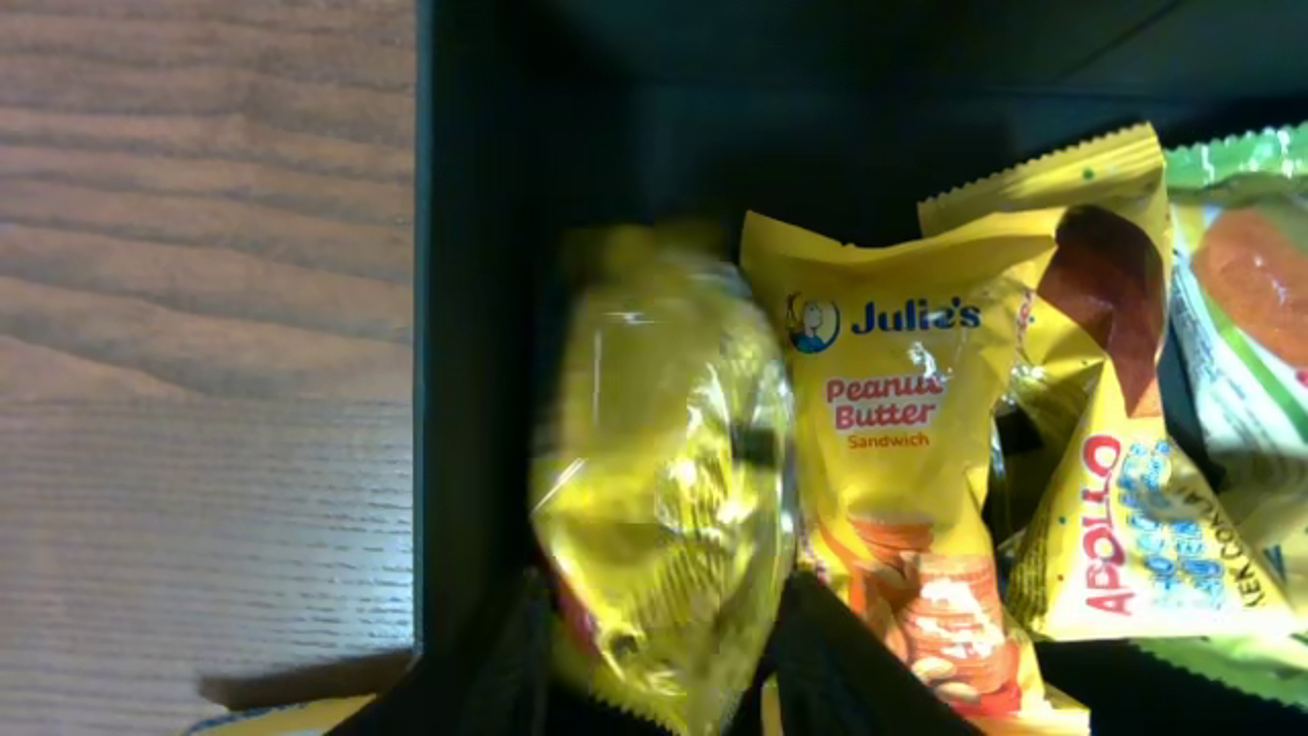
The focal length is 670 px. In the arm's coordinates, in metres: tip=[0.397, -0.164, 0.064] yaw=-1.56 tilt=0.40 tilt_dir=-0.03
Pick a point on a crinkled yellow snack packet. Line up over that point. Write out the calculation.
Crinkled yellow snack packet: pixel (665, 471)
Going straight down, the gripper lands at: (651, 489)
Error right in the picture ≈ 0.002 m
Error up in the picture ≈ 0.018 m
Picture right, in the arm's axes = (cos(yaw), sin(yaw)) = (cos(-1.56), sin(-1.56)) = (0.011, -1.000)
Picture up, in the arm's axes = (-sin(yaw), cos(yaw)) = (1.000, 0.011)
Move = error right · picture right + error up · picture up = 0.002 · (0.011, -1.000) + 0.018 · (1.000, 0.011) = (0.018, -0.002) m
Target = tip + move = (0.397, -0.164) + (0.018, -0.002) = (0.415, -0.166) m
Length of the move = √(0.018² + (-0.002)²) = 0.018 m
Lined up before moving (within 0.02 m)? 0.018 < 0.02, so yes
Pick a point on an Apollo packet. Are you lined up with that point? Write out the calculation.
Apollo packet: pixel (1114, 514)
Going straight down, the gripper lands at: (651, 489)
Error right in the picture ≈ 0.090 m
Error up in the picture ≈ 0.005 m (measured parallel to the ground, though from here the point appears below the landing spot)
Picture right, in the arm's axes = (cos(yaw), sin(yaw)) = (cos(-1.56), sin(-1.56)) = (0.011, -1.000)
Picture up, in the arm's axes = (-sin(yaw), cos(yaw)) = (1.000, 0.011)
Move = error right · picture right + error up · picture up = 0.090 · (0.011, -1.000) + 0.005 · (1.000, 0.011) = (0.006, -0.090) m
Target = tip + move = (0.397, -0.164) + (0.006, -0.090) = (0.403, -0.254) m
Length of the move = √(0.006² + (-0.090)²) = 0.090 m
Lined up (within 0.02 m)? 0.090 ≥ 0.02, so no
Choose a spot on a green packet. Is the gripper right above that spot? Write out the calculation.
Green packet: pixel (1247, 289)
Going straight down, the gripper lands at: (651, 489)
Error right in the picture ≈ 0.123 m
Error up in the picture ≈ 0.050 m
Picture right, in the arm's axes = (cos(yaw), sin(yaw)) = (cos(-1.56), sin(-1.56)) = (0.011, -1.000)
Picture up, in the arm's axes = (-sin(yaw), cos(yaw)) = (1.000, 0.011)
Move = error right · picture right + error up · picture up = 0.123 · (0.011, -1.000) + 0.050 · (1.000, 0.011) = (0.051, -0.122) m
Target = tip + move = (0.397, -0.164) + (0.051, -0.122) = (0.448, -0.286) m
Length of the move = √(0.051² + (-0.122)²) = 0.132 m
Lined up (within 0.02 m)? 0.132 ≥ 0.02, so no
